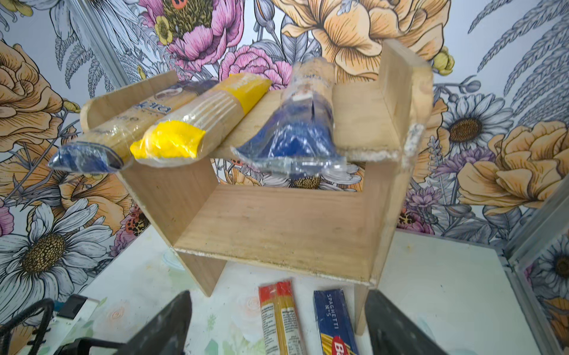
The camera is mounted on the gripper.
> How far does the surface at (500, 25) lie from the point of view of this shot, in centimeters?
It's about 32.6 centimeters away.
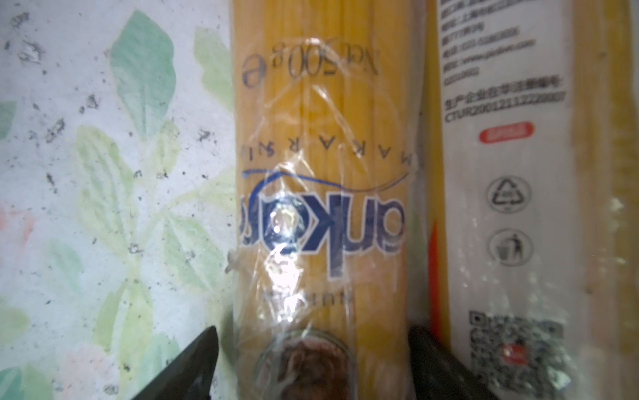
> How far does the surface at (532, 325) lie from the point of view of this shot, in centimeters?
It's about 6.7 centimeters away.
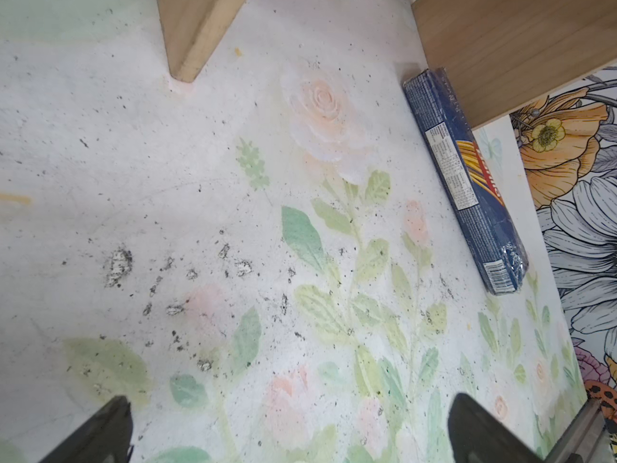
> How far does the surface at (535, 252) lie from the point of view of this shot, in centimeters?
It's about 59.3 centimeters away.
